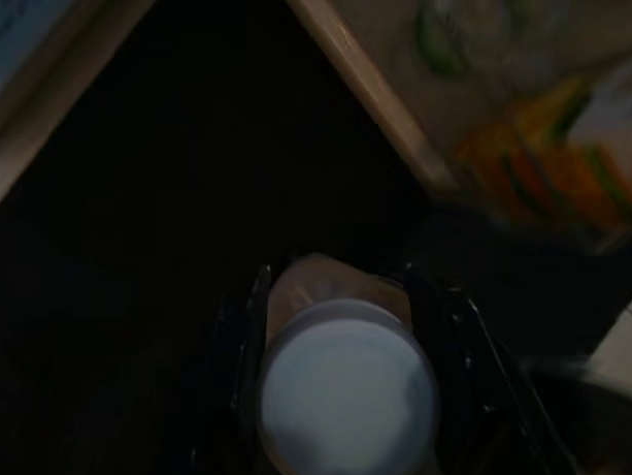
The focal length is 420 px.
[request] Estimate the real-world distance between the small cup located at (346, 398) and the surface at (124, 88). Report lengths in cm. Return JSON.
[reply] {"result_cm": 24}
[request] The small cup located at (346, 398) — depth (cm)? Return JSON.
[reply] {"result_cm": 8}
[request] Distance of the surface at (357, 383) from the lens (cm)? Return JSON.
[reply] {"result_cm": 8}
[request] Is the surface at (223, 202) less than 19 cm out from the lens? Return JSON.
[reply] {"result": false}
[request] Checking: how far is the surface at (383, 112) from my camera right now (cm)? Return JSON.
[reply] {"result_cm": 29}
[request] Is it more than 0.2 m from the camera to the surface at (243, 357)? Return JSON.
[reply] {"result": false}
